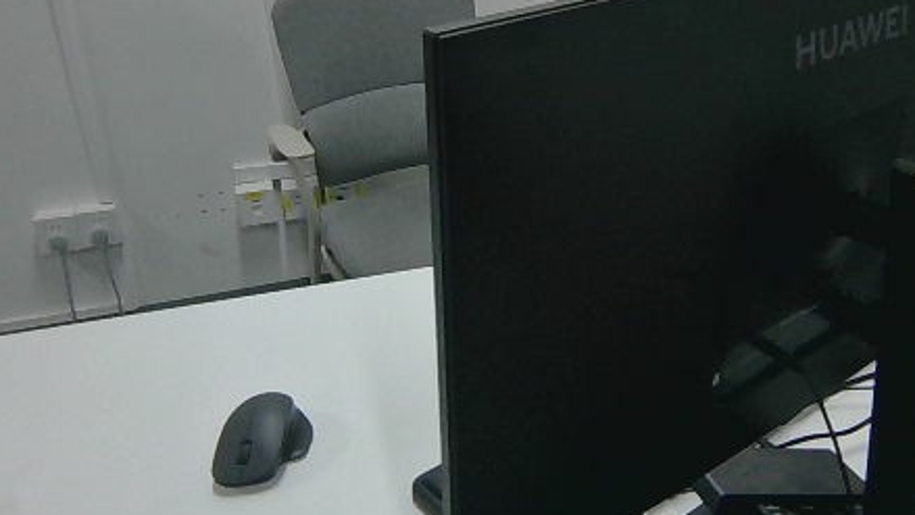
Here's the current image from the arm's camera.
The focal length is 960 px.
The real width of the mouse is roughly 8.4 cm.
The segment joining the monitor @ (665, 228) and the mouse @ (267, 432) has a length of 48.4 cm.
Between the mouse and the monitor, the lens is nearest to the monitor.
